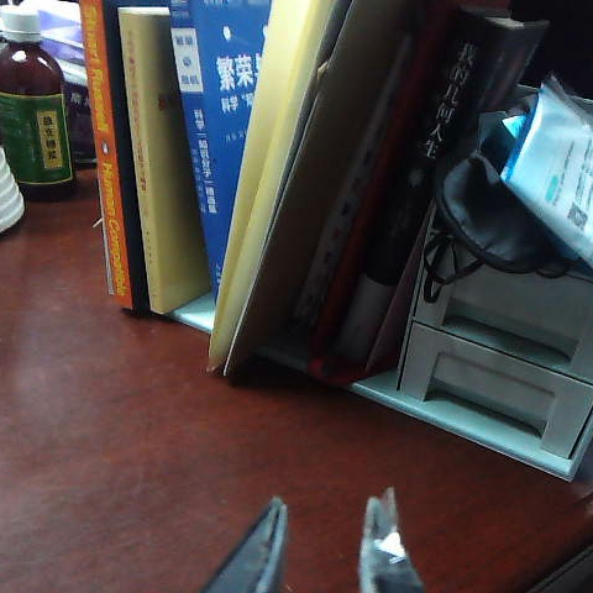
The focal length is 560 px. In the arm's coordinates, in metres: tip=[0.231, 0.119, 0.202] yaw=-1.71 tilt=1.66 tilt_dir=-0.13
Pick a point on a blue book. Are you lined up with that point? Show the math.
Blue book: pixel (216, 33)
Spot straight below the gripper: below the picture
Error right in the picture: about -0.096 m
Error up in the picture: about 0.302 m
Picture right, in the arm's axes = (cos(yaw), sin(yaw)) = (cos(-1.71), sin(-1.71)) = (-0.139, -0.990)
Picture up, in the arm's axes = (-sin(yaw), cos(yaw)) = (0.990, -0.139)
Move = error right * picture right + error up * picture up = -0.096 * (-0.139, -0.990) + 0.302 * (0.990, -0.139) = (0.312, 0.053) m
Goal = tip + move = (0.231, 0.119) + (0.312, 0.053) = (0.543, 0.172) m
Distance to move = sqrt(0.312^2 + 0.053^2) = 0.316 m
Lined up (within 0.02 m)? 0.316 >= 0.02, so no
